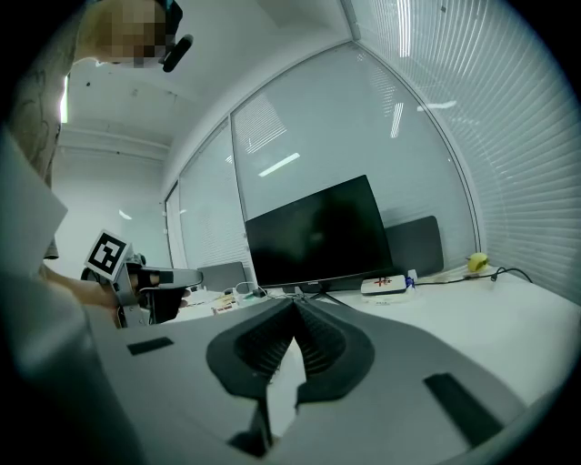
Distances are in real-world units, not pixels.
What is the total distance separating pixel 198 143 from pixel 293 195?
1.547 metres

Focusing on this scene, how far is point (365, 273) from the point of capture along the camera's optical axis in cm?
45.4

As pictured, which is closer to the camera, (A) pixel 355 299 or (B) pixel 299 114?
(A) pixel 355 299

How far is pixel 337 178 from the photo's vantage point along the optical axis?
2.085 ft

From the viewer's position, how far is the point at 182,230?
1606mm

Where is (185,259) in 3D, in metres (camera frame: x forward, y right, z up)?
(1.575, -1.397, -0.366)

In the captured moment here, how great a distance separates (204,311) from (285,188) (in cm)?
91.7

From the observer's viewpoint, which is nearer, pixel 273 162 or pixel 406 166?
pixel 406 166

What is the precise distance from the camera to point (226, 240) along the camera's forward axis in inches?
41.73

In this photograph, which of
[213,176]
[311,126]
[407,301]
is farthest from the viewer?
[213,176]

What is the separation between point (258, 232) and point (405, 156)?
0.798 meters

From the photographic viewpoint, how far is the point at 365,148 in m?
0.557

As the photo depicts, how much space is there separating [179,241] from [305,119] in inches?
85.16

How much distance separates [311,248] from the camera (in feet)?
1.818

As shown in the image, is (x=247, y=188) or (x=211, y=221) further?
(x=211, y=221)

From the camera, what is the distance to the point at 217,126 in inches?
44.82

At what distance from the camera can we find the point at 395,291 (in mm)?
387

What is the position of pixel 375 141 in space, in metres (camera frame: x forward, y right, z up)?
(0.528, 0.412, 0.441)

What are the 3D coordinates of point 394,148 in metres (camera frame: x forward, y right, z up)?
(0.490, 0.482, 0.391)

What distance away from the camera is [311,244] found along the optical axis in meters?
0.554

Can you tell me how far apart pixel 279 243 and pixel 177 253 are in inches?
82.33

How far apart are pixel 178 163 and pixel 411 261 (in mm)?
2907

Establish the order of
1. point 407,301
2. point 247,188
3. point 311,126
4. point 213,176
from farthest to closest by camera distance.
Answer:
point 213,176 → point 247,188 → point 311,126 → point 407,301
